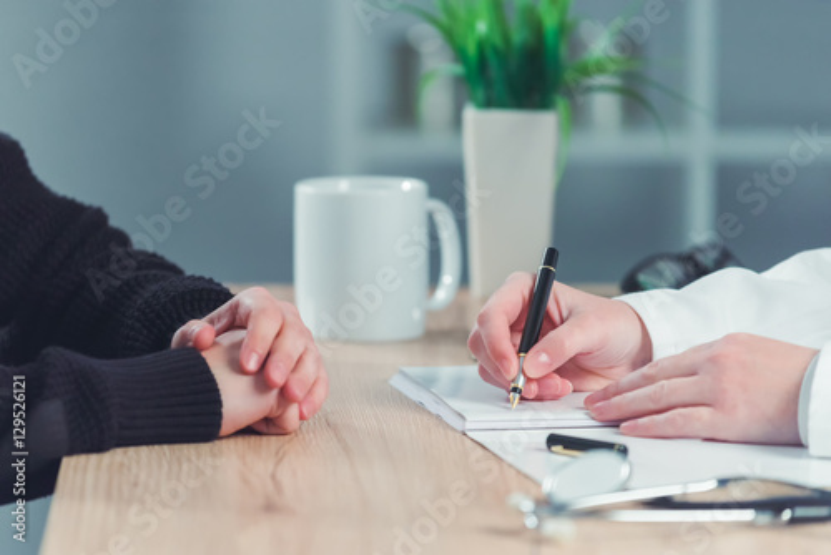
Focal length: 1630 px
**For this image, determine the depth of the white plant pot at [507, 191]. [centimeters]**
130.8

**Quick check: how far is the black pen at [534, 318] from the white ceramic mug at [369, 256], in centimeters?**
26.5

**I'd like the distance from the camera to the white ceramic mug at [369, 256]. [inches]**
44.0

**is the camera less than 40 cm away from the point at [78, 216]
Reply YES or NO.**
NO.

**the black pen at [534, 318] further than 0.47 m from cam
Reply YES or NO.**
YES.

